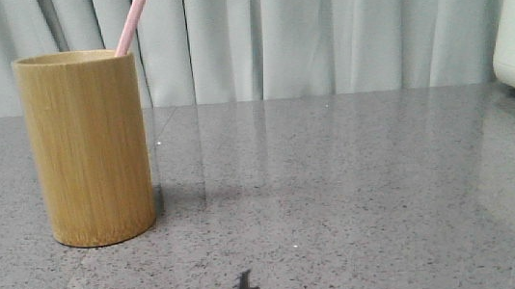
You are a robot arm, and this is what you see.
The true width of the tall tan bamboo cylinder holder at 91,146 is 7.7 cm.
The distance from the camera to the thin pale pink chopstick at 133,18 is 31.9 cm.
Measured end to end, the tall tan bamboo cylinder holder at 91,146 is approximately 14.9 cm.
